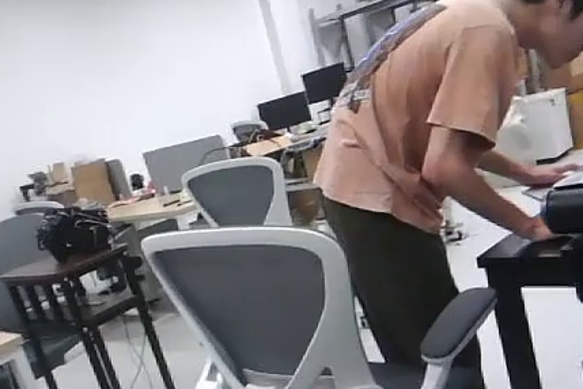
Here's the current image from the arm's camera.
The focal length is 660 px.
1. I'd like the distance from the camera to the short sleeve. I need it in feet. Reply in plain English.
Approximately 4.4 feet.
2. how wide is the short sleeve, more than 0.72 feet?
no
